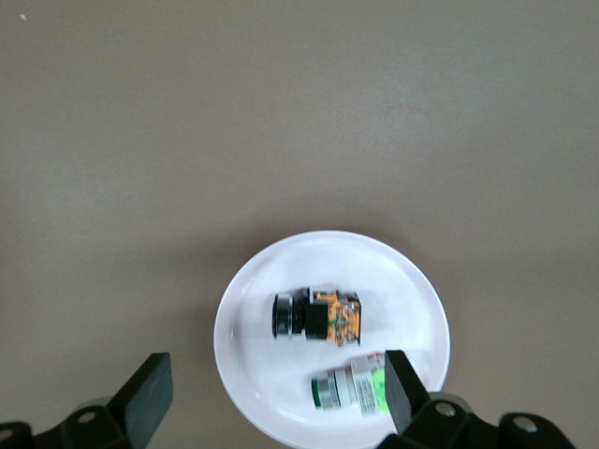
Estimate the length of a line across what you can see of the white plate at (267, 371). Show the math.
Physical size ≈ 18.5 cm
Edge pixels: (246, 416), (411, 262)
Size in pixels = √((411 - 246)² + (416 - 262)²) = 226 px
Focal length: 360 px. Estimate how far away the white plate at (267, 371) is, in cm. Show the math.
Distance = focal length × physical size / size in pixels = 360 × 18.5 / 226 = 29.5 cm
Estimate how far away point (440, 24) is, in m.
0.26
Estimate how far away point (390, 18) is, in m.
0.27
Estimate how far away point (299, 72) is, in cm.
27.6
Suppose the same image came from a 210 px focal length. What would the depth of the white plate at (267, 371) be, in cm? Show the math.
Distance = focal length × physical size / size in pixels = 210 × 18.5 / 226 = 17.2 cm
